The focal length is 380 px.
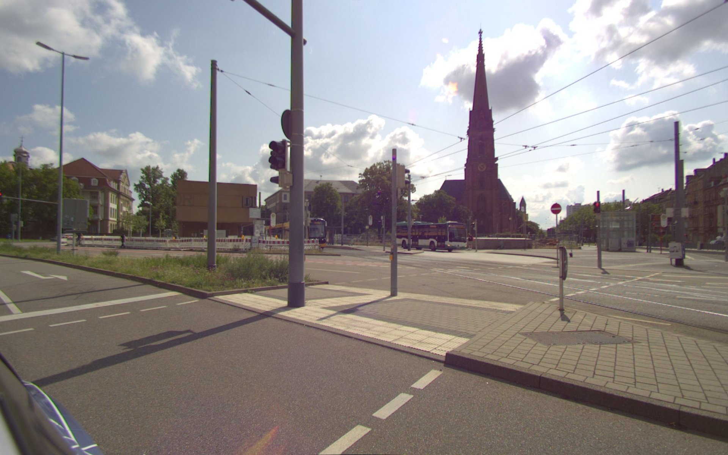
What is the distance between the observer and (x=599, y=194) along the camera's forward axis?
18.2 m

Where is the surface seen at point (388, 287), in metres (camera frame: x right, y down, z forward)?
(0.87, 1.75, 11.16)

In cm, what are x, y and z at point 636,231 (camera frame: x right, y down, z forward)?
(2995, 55, 4066)

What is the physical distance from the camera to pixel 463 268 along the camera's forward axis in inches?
713

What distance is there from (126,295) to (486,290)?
9157 mm

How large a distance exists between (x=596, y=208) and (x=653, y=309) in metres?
12.4

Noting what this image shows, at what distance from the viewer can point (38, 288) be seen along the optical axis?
10255 millimetres

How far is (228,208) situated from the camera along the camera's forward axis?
45936 mm

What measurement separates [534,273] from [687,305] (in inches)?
304

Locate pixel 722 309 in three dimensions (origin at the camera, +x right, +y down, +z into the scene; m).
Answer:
(7.19, 1.60, 7.47)

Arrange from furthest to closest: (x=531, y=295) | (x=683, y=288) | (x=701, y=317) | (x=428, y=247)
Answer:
(x=428, y=247) > (x=683, y=288) > (x=531, y=295) > (x=701, y=317)

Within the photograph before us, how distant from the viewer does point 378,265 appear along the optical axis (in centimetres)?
2012

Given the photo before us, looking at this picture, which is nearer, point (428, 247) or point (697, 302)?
point (697, 302)

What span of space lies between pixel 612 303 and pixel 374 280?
271 inches

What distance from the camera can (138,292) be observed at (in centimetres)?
962

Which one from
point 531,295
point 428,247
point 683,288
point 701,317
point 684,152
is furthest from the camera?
point 428,247

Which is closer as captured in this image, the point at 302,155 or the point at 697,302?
the point at 302,155

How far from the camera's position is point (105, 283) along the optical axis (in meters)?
11.2

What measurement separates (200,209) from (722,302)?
149 ft

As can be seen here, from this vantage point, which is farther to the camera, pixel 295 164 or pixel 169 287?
pixel 169 287

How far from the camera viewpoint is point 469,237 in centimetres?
4558

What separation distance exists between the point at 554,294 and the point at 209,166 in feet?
36.1

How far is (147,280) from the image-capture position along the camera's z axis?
35.4 ft
